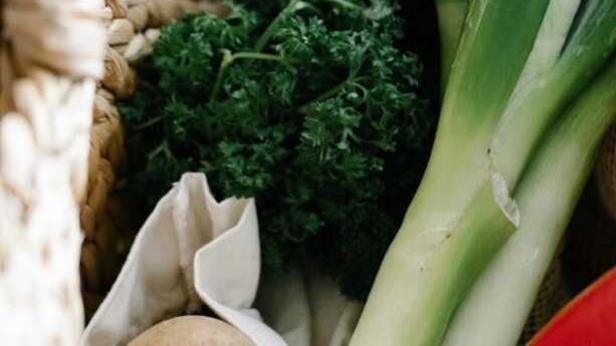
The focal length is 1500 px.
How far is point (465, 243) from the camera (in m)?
0.610
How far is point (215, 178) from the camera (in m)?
0.632
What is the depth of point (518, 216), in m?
0.618
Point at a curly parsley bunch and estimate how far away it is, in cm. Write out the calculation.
Pixel: (289, 114)
Edges: (211, 15), (386, 247)
Size in pixels = √((386 − 211)² + (247 − 15)²) = 291 px
Real size ≈ 12.3 cm
Distance = focal length × real size / size in pixels = 1500 × 12.3 / 291 = 63.4 cm
